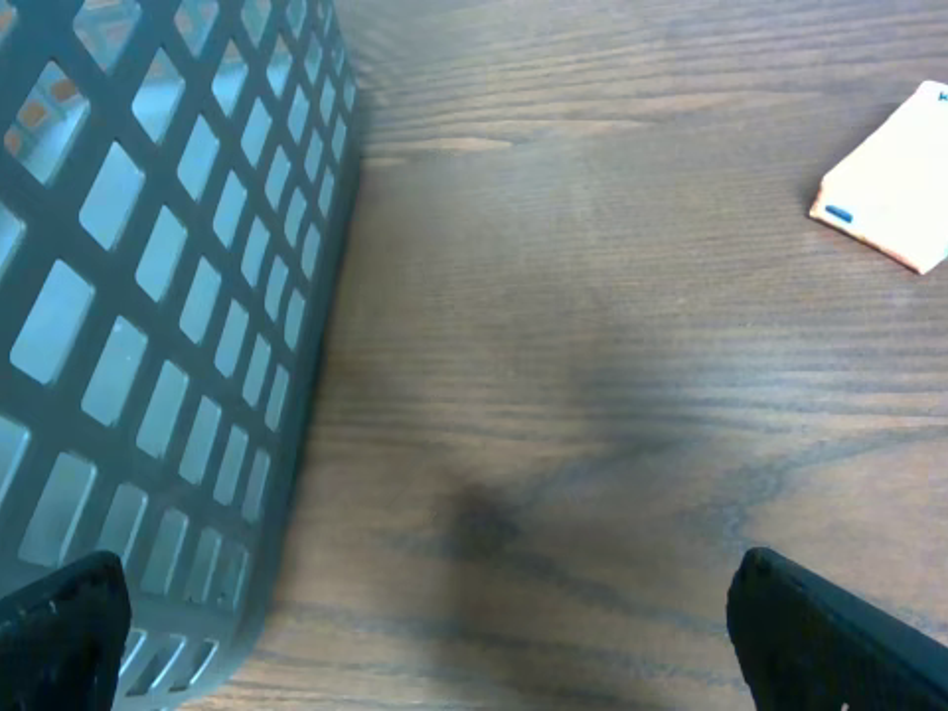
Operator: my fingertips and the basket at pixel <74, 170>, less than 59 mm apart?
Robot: No.
